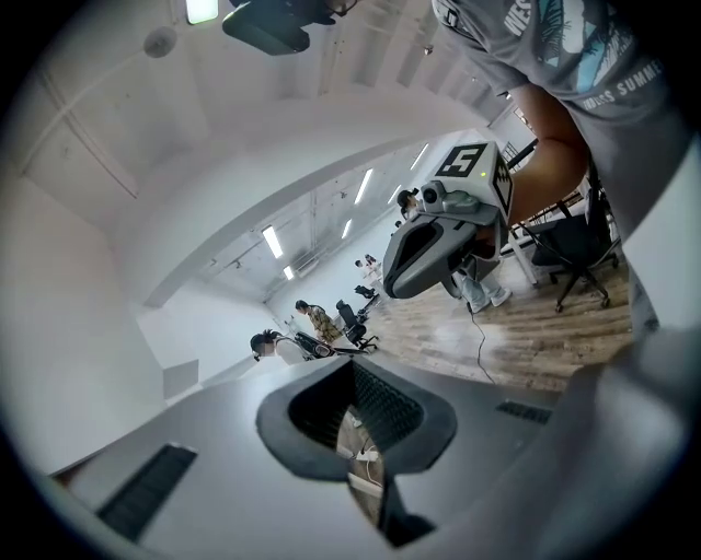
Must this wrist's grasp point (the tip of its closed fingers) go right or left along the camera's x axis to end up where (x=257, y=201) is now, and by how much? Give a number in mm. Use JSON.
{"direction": "left", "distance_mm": 691}

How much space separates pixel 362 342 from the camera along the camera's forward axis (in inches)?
129.85

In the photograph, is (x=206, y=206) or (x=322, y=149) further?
(x=322, y=149)

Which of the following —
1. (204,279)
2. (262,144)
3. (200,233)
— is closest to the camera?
(200,233)

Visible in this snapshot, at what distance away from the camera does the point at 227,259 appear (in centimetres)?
262.4

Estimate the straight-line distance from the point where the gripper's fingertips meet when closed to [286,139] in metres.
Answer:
1.892

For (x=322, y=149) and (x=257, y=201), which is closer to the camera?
(x=257, y=201)

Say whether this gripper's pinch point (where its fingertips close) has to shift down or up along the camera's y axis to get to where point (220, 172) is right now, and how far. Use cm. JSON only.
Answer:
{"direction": "up", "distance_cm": 93.5}

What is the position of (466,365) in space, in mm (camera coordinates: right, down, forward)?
(1048, 804, 1213)

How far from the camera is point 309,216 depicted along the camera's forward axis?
403.5 centimetres

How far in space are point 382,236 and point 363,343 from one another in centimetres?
418.6

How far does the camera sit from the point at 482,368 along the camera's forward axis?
1.053 meters

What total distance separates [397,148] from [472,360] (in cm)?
256.8

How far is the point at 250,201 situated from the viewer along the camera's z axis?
41.43 inches

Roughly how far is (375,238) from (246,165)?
209.18 inches

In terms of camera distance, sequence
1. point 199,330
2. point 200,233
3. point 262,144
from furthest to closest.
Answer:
point 199,330 → point 262,144 → point 200,233

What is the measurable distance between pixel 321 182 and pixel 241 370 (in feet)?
8.326

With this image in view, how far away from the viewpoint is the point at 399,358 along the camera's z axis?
2.188 meters

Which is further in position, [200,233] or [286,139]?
[286,139]

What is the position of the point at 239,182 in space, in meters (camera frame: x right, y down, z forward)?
(-0.879, -0.759, 1.057)

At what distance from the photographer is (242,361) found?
1.902m

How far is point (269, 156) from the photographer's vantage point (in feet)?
3.836

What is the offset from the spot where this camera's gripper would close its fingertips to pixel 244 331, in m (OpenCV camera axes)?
(-1.944, 0.950, 2.545)

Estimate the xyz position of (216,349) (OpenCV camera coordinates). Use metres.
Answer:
(-1.552, 0.837, 1.516)

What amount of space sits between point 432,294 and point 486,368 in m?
2.160

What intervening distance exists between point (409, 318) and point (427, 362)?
4.623 feet

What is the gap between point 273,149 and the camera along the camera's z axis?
1.192 m
